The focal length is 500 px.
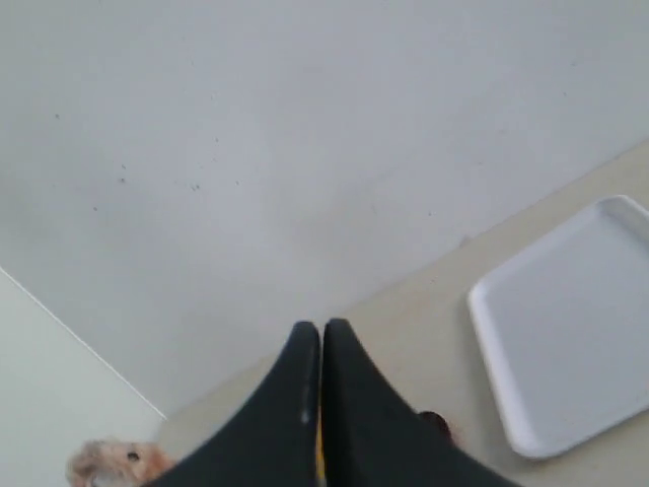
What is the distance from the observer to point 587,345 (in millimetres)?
419

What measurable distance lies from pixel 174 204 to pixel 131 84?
18.5cm

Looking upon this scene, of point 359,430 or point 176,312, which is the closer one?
point 359,430

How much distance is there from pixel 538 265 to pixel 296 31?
390 millimetres

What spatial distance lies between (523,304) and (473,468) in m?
0.498

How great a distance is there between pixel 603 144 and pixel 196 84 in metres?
0.509

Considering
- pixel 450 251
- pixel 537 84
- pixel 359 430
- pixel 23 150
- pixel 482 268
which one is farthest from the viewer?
pixel 23 150

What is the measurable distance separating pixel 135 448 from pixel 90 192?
0.466 m

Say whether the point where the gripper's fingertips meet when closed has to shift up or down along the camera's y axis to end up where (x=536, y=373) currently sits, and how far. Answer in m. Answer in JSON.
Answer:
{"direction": "down", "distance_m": 0.099}

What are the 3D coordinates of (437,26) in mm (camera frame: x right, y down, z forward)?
(133, -224, 578)

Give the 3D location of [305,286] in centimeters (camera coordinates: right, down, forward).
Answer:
(-2.7, 10.5, 81.2)

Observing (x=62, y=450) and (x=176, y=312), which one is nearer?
(x=62, y=450)

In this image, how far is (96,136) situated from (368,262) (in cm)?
44.4

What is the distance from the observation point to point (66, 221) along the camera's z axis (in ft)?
2.765

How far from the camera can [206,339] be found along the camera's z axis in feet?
2.994

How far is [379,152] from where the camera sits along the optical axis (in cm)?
66.8

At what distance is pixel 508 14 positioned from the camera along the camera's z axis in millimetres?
555

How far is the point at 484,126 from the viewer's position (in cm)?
62.0

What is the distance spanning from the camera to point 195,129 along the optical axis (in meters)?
0.694

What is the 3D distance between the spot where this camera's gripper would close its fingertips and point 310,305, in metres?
0.719

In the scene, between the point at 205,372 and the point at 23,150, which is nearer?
the point at 23,150

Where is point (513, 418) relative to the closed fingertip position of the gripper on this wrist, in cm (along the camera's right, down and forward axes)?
(15.5, 12.7, 28.7)

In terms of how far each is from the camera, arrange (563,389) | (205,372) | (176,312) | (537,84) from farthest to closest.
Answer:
1. (205,372)
2. (176,312)
3. (537,84)
4. (563,389)

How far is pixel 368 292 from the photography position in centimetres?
78.7

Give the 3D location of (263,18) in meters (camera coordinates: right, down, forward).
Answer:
(-0.071, -0.243, 0.600)

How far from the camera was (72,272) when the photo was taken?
890mm

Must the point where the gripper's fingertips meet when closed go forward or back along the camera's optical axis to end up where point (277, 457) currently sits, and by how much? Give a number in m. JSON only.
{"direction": "back", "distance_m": 0.055}
